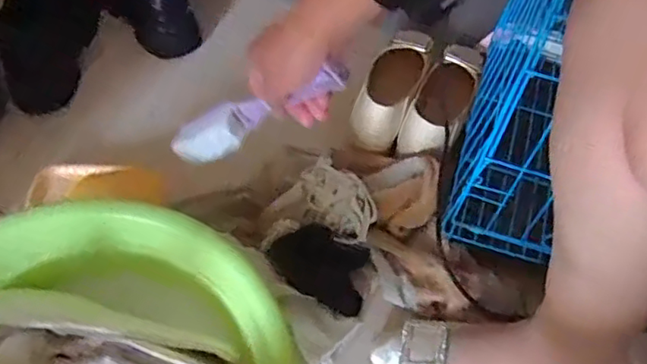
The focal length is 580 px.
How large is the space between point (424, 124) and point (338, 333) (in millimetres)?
258

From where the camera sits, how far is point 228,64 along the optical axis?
3.304 feet

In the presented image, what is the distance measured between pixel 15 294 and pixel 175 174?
255 millimetres

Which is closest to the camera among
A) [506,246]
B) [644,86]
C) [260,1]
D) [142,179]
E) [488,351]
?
[644,86]

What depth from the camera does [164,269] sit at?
1.870 feet

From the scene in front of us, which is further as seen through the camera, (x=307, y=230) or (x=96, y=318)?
(x=307, y=230)

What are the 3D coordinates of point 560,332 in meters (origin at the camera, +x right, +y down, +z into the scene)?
(0.194, 0.123, 0.478)

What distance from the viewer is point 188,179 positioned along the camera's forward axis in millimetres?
739

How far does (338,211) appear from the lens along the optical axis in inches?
26.24

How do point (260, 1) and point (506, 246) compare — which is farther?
point (260, 1)

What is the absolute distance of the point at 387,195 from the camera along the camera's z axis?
678 millimetres

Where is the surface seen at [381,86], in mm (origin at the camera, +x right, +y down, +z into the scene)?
(80, -132, 801)

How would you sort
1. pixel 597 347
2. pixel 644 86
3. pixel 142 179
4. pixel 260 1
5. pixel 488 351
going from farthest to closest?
1. pixel 260 1
2. pixel 142 179
3. pixel 488 351
4. pixel 597 347
5. pixel 644 86

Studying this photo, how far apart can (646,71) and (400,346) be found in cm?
41.6

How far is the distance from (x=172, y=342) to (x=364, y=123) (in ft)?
1.111

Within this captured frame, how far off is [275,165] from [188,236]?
25.9cm

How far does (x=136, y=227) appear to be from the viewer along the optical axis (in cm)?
53.7

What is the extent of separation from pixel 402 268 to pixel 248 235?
18.7 cm

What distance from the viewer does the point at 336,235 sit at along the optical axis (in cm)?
66.1

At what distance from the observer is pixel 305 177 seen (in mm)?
678

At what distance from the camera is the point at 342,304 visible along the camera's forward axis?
2.097ft

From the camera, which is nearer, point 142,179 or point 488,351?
point 488,351

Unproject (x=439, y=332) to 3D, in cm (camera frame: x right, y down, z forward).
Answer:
(11.9, 15.5, 59.9)
